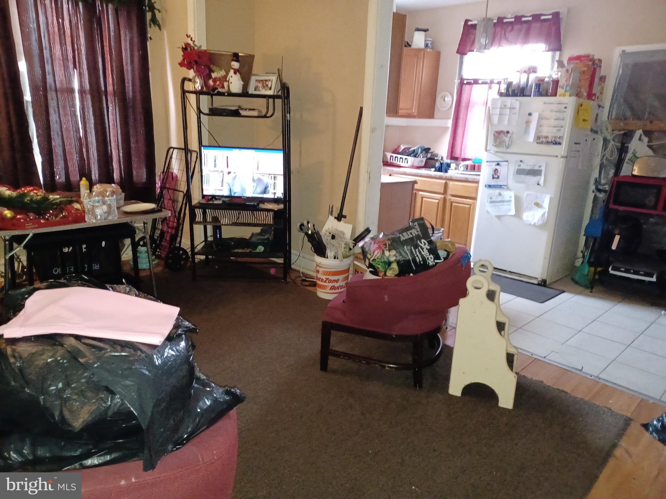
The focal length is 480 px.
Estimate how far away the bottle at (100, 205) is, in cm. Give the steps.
Edge pixels: (99, 193), (102, 221)
Actual span ≈ 19.4 cm
Span in the image = √((102 - 99)² + (221 - 193)²) = 28 px
Distance from the camera = focal length · actual span / span in the image = 480 · 19.4 / 28 = 332.6 cm
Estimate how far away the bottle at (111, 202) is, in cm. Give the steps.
Edge pixels: (109, 189), (112, 219)
Actual span ≈ 21.9 cm
Span in the image = √((112 - 109)² + (219 - 189)²) = 30 px
Distance from the camera = focal length · actual span / span in the image = 480 · 21.9 / 30 = 350.4 cm
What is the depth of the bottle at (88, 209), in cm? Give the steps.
Edge pixels: (87, 192), (89, 222)
Actual span ≈ 20.9 cm
Span in the image = √((89 - 87)² + (222 - 192)²) = 30 px
Distance from the camera = focal length · actual span / span in the image = 480 · 20.9 / 30 = 334.4 cm
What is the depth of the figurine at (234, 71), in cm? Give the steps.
Edge pixels: (233, 52), (236, 93)
Actual span ≈ 32.8 cm
Span in the image = √((236 - 233)² + (93 - 52)²) = 41 px
Distance from the camera = focal length · actual span / span in the image = 480 · 32.8 / 41 = 384.0 cm
